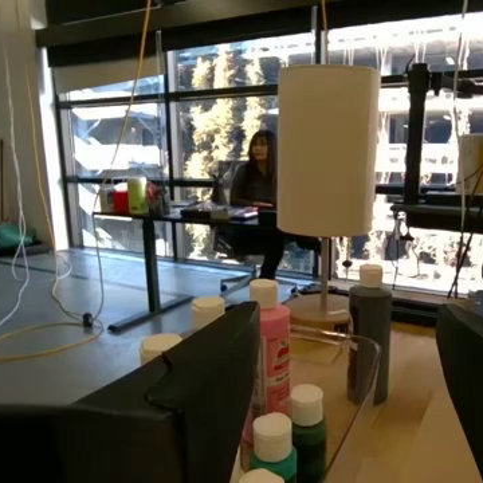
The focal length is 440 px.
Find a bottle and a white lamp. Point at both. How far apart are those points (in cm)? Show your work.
Bottle: at (370, 302), depth ≈ 48.5 cm
White lamp: at (328, 93), depth ≈ 60.7 cm
Difference across the image ≈ 28.0 cm
Depth difference = 60.7 − 48.5 = 12.2 cm
Total distance = √(difference across the image² + depth difference²) = √(28.0² + 12.2²) = 30.5 cm
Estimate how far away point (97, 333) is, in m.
2.711
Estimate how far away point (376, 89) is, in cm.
62.6
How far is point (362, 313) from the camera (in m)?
0.488
